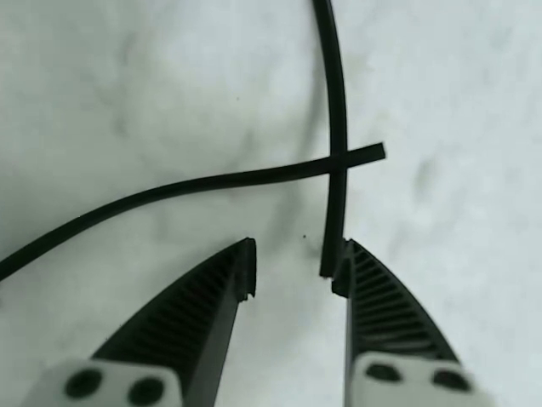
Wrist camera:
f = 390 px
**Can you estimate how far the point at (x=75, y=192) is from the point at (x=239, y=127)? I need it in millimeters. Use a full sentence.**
The actual distance between the point at (x=239, y=127) and the point at (x=75, y=192) is close to 59 millimeters.

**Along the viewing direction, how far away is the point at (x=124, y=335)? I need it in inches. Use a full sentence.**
The range from the camera to the point at (x=124, y=335) is 3.5 inches.

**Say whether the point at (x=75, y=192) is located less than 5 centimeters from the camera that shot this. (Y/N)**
N.

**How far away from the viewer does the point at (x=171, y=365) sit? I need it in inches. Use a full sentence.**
In camera coordinates, the point at (x=171, y=365) has a depth of 3.3 inches.

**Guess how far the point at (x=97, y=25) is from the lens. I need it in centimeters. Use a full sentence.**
The point at (x=97, y=25) has a depth from the camera of 11.3 centimeters.

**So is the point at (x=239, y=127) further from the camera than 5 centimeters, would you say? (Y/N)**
Y.

